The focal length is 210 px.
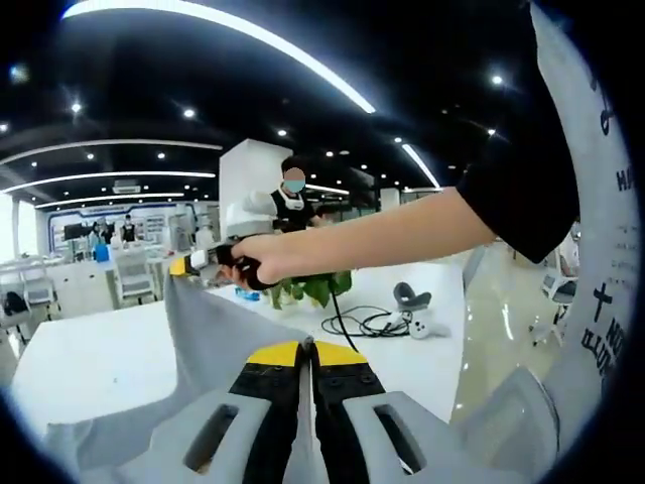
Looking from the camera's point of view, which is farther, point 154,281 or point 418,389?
point 154,281

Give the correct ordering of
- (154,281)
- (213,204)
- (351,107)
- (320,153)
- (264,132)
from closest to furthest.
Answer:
(154,281), (351,107), (264,132), (320,153), (213,204)

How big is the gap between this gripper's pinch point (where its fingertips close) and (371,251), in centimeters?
11.7

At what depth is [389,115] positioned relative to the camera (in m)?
3.176

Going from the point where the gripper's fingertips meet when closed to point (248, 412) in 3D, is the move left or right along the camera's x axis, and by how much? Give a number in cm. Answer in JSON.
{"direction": "left", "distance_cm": 1.9}

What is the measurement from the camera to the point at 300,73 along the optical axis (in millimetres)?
2111

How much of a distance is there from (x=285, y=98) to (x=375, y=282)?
2924 millimetres

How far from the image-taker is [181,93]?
75.68 inches

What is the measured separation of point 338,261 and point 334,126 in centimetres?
405.1

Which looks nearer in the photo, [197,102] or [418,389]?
[418,389]

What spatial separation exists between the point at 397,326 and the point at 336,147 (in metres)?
4.513

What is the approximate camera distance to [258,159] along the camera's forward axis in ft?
11.362

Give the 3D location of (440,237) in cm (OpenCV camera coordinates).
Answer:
(12.5, -0.8, 18.8)

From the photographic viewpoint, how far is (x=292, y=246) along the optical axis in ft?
0.787

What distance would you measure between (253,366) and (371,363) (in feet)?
1.604

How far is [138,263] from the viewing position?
195.4cm

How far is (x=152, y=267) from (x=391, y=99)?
4.260m

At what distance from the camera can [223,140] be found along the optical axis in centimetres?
352.6

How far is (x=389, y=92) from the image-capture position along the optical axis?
2.533 metres

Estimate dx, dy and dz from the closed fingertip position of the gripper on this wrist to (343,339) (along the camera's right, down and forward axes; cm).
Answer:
(8.6, 23.5, 47.7)

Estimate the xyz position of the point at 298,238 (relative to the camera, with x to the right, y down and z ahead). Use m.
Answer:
(-0.019, -0.008, 0.240)

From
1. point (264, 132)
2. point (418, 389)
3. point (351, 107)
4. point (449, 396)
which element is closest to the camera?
point (449, 396)

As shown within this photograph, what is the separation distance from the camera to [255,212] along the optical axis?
0.294m

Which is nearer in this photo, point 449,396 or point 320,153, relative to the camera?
point 449,396

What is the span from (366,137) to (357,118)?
0.761 m

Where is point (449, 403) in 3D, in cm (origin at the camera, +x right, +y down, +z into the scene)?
(26.7, 31.5, 27.0)

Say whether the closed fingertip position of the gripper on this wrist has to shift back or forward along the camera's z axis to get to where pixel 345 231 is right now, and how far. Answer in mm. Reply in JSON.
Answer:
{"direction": "forward", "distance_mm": 100}
